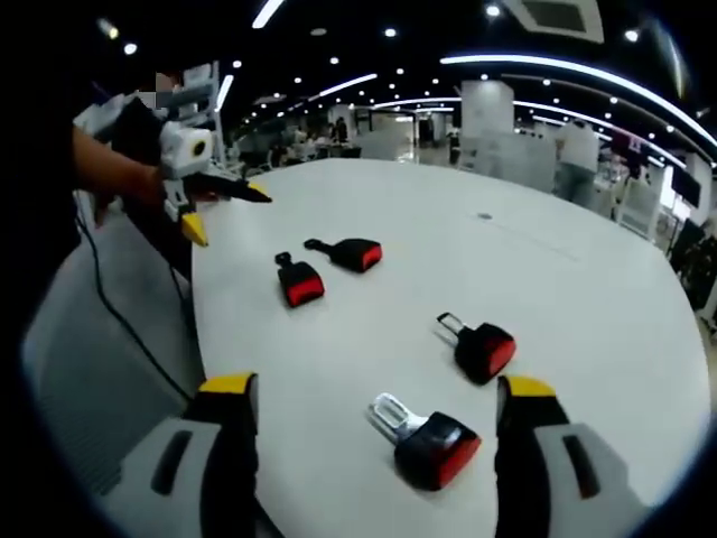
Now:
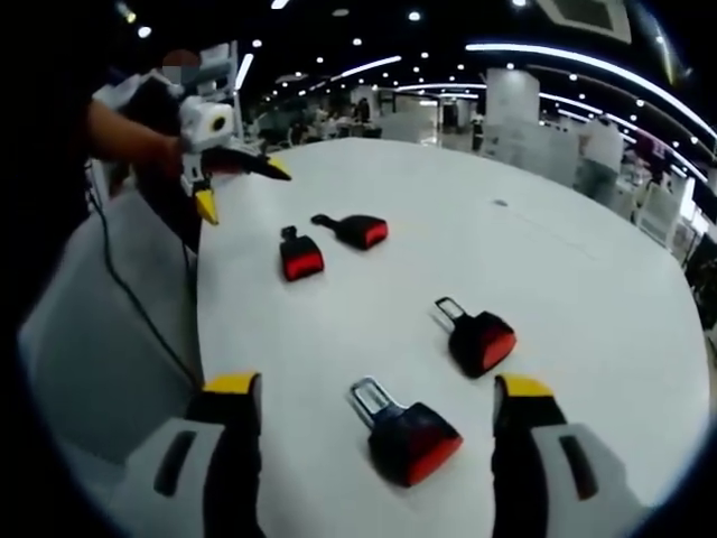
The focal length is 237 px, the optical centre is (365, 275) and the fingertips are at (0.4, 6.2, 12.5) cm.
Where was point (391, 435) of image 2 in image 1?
[415, 445]
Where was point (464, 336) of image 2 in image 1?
[467, 348]
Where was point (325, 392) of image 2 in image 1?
[342, 412]
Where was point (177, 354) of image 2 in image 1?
[177, 382]
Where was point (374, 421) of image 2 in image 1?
[397, 435]
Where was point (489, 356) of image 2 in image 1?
[493, 364]
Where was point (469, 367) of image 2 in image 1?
[476, 375]
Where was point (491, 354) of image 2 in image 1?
[495, 362]
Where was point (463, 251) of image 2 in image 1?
[455, 267]
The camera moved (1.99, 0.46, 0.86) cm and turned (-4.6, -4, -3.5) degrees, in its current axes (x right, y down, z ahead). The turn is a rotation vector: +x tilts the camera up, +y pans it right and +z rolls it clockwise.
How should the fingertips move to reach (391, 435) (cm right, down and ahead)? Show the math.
In image 1: (415, 445)
Lens distortion: too large to triangulate
Depth by eye ~ 11.6 cm
Right of the camera ~ 1.5 cm
Down from the camera ~ 9.5 cm
Offset = (right, down, depth) - fingertips = (1.5, 9.5, 11.6) - (0.4, 6.2, 12.5) = (1.1, 3.3, -0.9) cm
Between the fingers? no
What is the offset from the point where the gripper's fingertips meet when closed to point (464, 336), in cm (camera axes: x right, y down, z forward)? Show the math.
In image 1: (467, 348)
Lens distortion: too large to triangulate
Depth by eye ~ 17.8 cm
Right of the camera ~ 8.1 cm
Down from the camera ~ 5.0 cm
Offset = (right, down, depth) - fingertips = (8.1, 5.0, 17.8) - (0.4, 6.2, 12.5) = (7.7, -1.2, 5.3) cm
Between the fingers? no
